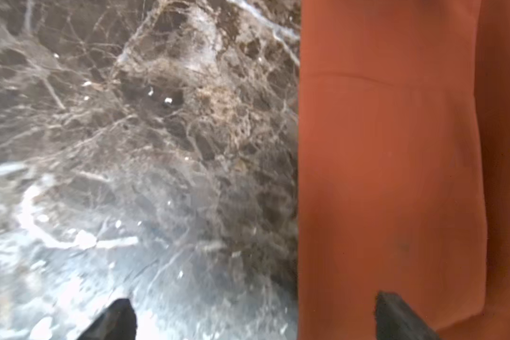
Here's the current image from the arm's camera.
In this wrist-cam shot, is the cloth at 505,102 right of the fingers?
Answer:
Yes.
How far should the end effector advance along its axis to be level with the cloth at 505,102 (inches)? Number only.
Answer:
2.6
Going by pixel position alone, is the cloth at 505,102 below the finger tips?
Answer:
No.
